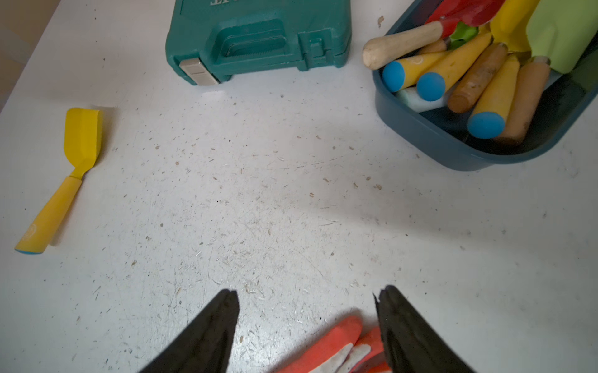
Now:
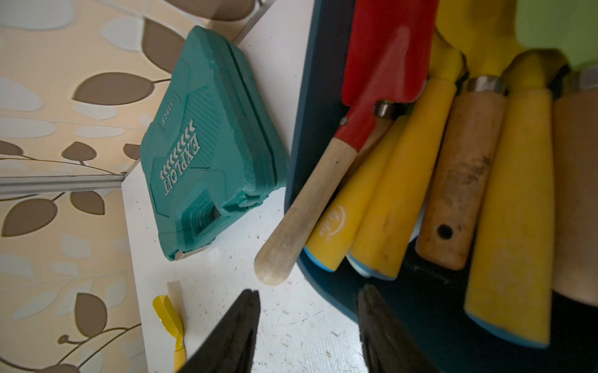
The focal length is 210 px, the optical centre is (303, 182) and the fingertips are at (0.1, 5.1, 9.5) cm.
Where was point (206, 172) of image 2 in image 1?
[295, 3]
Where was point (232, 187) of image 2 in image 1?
[321, 23]
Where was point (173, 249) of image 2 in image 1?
[191, 51]
